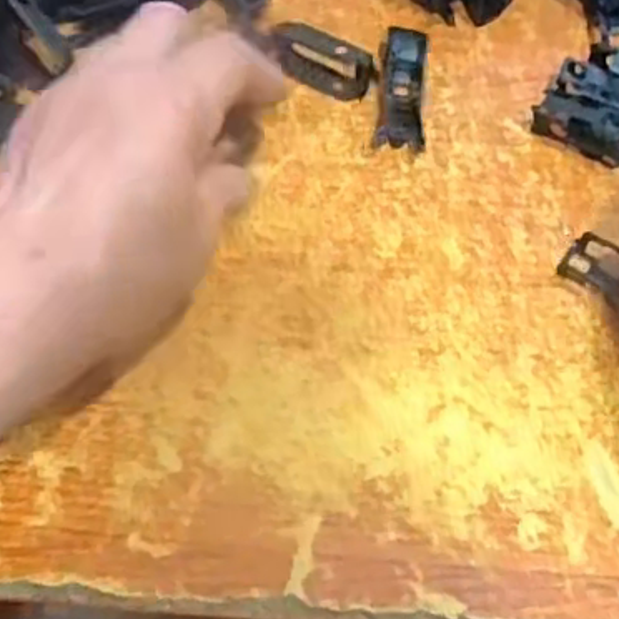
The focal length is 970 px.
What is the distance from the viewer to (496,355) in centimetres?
34.6

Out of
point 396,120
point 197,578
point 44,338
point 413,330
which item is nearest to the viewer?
point 44,338

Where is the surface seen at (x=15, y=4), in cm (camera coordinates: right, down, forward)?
(-12.0, -12.5, 39.6)

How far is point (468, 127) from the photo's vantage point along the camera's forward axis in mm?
407

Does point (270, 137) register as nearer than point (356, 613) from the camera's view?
No

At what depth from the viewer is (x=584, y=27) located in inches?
17.47

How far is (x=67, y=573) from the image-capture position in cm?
30.1

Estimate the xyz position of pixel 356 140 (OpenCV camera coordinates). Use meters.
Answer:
(0.020, -0.071, 0.400)

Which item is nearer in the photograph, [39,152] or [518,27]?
[39,152]

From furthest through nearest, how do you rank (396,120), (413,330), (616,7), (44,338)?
1. (616,7)
2. (396,120)
3. (413,330)
4. (44,338)

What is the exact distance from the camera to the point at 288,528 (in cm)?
31.1

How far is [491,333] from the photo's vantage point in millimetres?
351

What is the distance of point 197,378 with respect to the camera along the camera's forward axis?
338 mm

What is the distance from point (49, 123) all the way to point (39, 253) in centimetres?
4.8

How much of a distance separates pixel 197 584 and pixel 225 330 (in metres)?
0.089

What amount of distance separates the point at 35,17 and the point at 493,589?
0.935ft

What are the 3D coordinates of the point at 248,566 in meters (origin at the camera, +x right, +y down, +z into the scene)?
(-0.018, 0.078, 0.304)

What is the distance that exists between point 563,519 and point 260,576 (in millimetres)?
98

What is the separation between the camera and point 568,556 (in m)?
0.308

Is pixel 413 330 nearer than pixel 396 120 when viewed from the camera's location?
Yes

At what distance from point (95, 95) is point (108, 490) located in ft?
0.408

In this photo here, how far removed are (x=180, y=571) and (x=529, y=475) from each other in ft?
0.381

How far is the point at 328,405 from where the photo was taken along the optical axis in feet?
1.097
